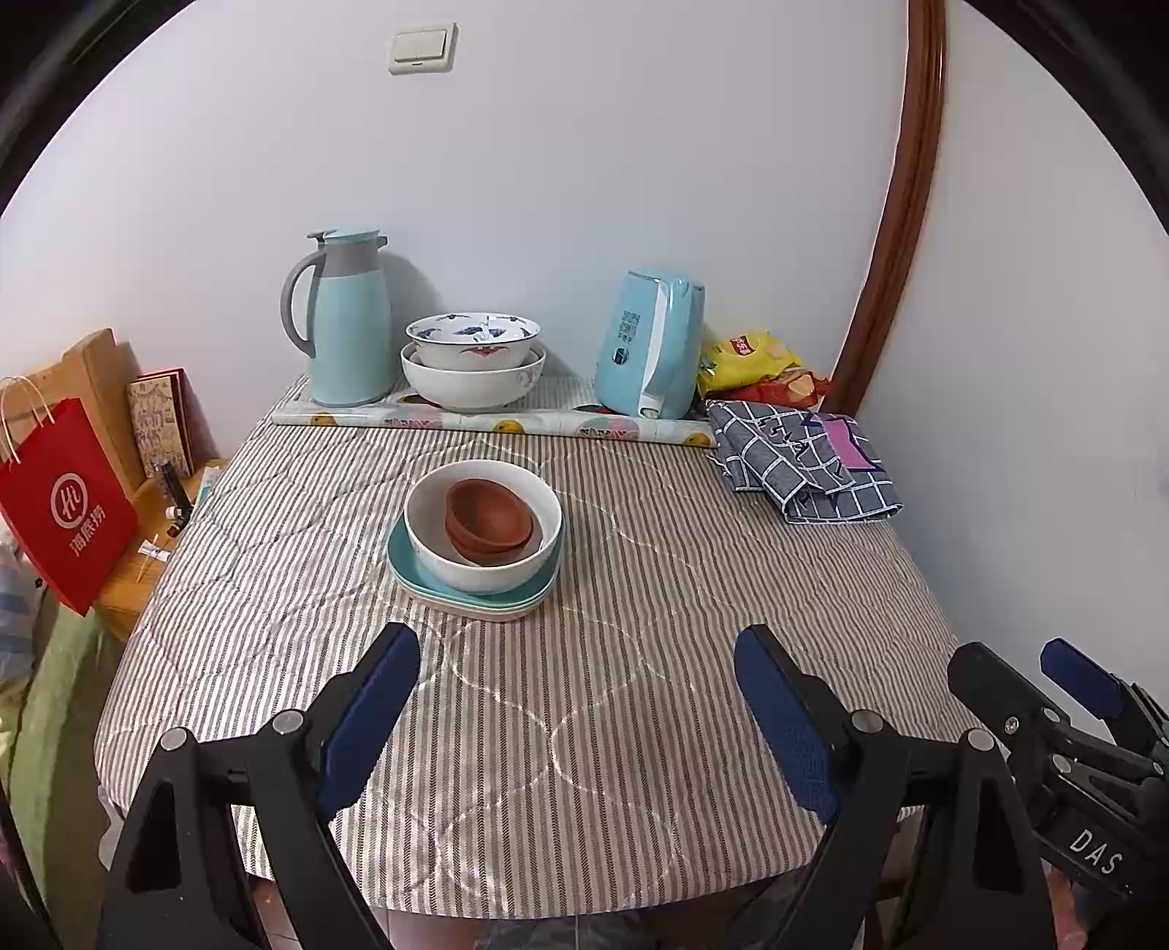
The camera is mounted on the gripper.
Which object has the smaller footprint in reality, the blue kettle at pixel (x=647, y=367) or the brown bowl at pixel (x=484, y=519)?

brown bowl

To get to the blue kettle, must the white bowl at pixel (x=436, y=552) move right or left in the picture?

right

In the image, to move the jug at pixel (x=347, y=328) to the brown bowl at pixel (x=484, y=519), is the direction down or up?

down

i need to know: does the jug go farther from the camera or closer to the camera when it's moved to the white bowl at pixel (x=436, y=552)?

closer

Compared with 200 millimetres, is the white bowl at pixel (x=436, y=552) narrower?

yes

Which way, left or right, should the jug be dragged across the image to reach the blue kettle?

right

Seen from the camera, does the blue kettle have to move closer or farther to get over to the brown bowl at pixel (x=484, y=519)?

closer

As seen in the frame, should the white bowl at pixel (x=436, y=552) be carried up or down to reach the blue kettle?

up

